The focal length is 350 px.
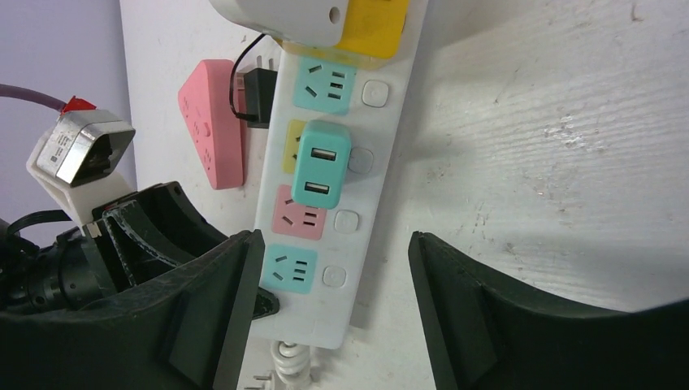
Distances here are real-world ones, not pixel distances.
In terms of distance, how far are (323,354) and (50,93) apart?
0.683m

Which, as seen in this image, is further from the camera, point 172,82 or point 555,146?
point 172,82

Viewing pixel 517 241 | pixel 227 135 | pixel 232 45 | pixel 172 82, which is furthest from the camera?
pixel 172 82

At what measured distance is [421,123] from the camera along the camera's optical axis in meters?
0.232

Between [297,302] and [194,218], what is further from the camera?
[194,218]

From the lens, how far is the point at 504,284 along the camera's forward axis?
0.087 meters

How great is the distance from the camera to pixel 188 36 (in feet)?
1.582

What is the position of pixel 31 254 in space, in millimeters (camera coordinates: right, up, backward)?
(-214, -42, -240)

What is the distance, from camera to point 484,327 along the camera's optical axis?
0.249 feet

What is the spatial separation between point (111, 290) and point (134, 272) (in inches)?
0.78

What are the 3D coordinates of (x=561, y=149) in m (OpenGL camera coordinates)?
(0.110, 0.023, -0.175)

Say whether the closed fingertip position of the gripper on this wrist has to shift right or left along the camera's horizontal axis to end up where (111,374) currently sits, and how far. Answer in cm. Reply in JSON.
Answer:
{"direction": "left", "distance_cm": 3.4}

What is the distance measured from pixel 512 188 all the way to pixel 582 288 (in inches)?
2.32

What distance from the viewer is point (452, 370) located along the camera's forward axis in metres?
0.098

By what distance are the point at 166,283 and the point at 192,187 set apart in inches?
17.61

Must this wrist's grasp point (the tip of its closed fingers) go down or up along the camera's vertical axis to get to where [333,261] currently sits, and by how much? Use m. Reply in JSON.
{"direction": "down", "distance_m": 0.026}

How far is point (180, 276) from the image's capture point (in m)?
0.094

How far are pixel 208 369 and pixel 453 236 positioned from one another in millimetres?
167

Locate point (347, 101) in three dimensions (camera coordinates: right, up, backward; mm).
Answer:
(3, 54, -205)

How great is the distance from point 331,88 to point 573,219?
144 mm

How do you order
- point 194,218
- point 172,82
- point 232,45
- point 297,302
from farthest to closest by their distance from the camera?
1. point 172,82
2. point 232,45
3. point 194,218
4. point 297,302

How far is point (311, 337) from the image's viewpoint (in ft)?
0.829

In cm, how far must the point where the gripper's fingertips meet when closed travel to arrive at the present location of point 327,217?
7.7

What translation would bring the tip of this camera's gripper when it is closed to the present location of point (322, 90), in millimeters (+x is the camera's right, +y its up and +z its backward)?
(-8, 78, -54)

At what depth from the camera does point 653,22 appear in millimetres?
148

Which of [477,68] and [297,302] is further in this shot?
[297,302]

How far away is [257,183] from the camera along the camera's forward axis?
37.8 cm
